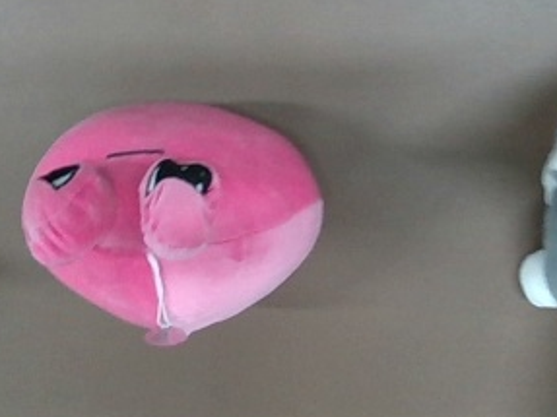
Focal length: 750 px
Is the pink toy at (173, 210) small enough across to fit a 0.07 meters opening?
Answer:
No.
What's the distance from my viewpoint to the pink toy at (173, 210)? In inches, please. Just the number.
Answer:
14.4
